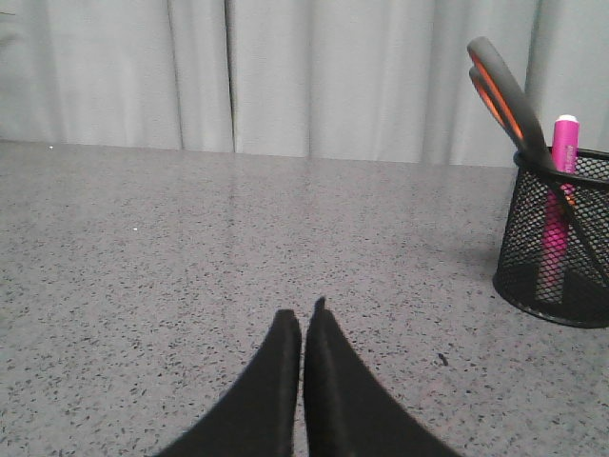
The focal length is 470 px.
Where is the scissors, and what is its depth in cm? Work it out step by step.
Position in the image: (496, 85)
Endpoints: (470, 42), (547, 168)
Size in pixels = sqrt((547 - 470)^2 + (168 - 42)^2) = 148 px
True size: about 8.9 cm
Distance from the camera = focal length * true size / size in pixels = 470 * 8.9 / 148 = 28.3 cm
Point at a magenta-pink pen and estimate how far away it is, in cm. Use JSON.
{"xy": [565, 140], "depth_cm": 32.2}
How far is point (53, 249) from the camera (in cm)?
36.0
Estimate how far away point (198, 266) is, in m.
0.348
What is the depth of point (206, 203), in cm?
46.7
